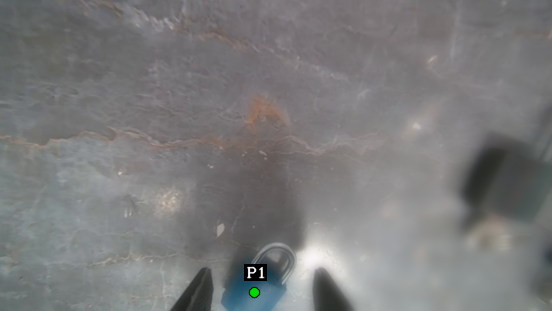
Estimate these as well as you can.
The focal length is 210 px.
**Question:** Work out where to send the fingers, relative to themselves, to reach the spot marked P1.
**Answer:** Left: 0.1 inches, down: 0.5 inches, forward: 0.2 inches.

